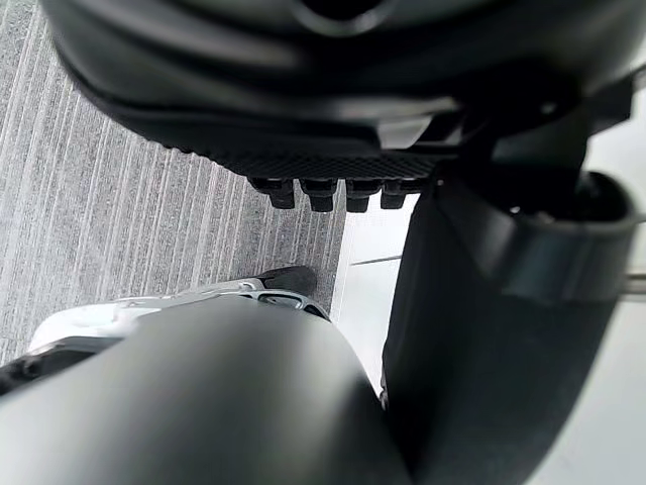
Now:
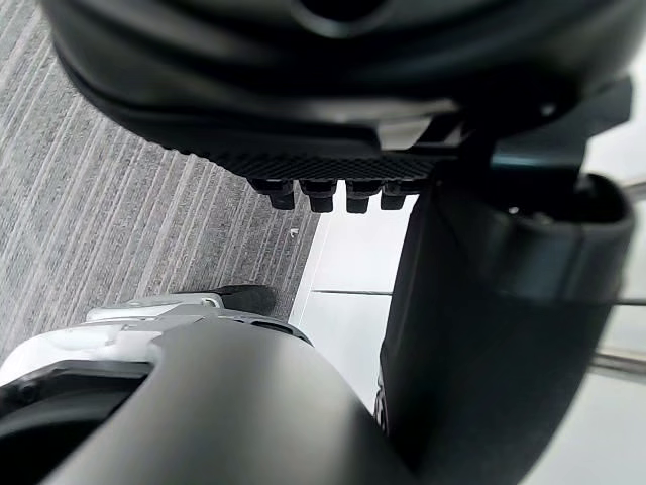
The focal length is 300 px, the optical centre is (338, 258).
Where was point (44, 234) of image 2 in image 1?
[104, 244]
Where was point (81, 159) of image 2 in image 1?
[122, 170]
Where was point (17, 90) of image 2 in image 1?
[57, 117]
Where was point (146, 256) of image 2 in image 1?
[193, 251]
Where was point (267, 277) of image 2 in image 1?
[306, 257]
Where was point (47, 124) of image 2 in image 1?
[88, 144]
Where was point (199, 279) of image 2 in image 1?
[243, 267]
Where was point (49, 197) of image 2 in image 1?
[102, 210]
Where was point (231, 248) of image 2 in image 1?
[268, 233]
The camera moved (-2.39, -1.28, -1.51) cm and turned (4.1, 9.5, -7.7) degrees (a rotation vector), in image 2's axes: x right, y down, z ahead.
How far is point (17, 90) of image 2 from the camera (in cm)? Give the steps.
Same point in image 1: (57, 117)
Lens distortion: too large to triangulate
Depth ≈ 48.7 cm
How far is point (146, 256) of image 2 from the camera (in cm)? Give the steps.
Same point in image 1: (193, 251)
Lens distortion: small
Without the rotation = (193, 251) rotated by (-4.1, -9.5, 7.7) degrees = (127, 248)
Shift in x = 127 − 146 = -19 px
Pixels from centre = 127 − 338 = -211 px
Depth = (focal length × move right − pixels from centre × move ahead) / shift = (300 × (-2.39) − (-211) × (-1.51)) / (-19) = (-717 − 318.61) / (-19) = -1035.61 / (-19) = 54.5 cm
